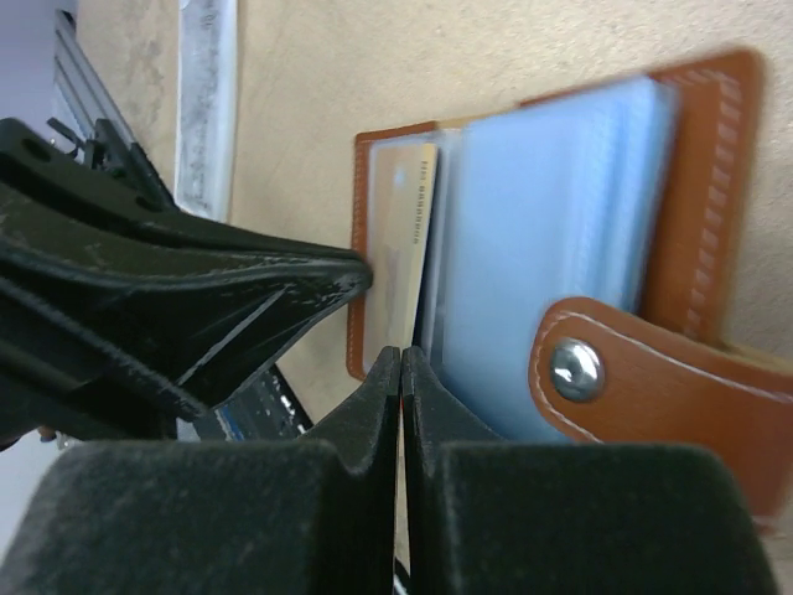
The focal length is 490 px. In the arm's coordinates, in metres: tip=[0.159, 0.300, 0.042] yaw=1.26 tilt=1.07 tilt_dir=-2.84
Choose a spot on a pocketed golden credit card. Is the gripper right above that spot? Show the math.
Pocketed golden credit card: at (403, 180)
Where the gripper would land: (468, 343)
Offset right in the image ≈ -0.013 m
Offset up in the image ≈ 0.056 m
Image right, in the arm's axes = (cos(yaw), sin(yaw)) = (cos(1.26), sin(1.26)) = (0.306, 0.952)
Image up, in the arm's axes = (-sin(yaw), cos(yaw)) = (-0.952, 0.306)
Move = offset right * image right + offset up * image up = -0.013 * (0.306, 0.952) + 0.056 * (-0.952, 0.306) = (-0.057, 0.005) m
Goal = tip + move = (0.159, 0.300) + (-0.057, 0.005) = (0.102, 0.305) m
Distance to move = sqrt((-0.057)^2 + 0.005^2) = 0.057 m
Lined up (within 0.02 m)? 0.057 >= 0.02, so no
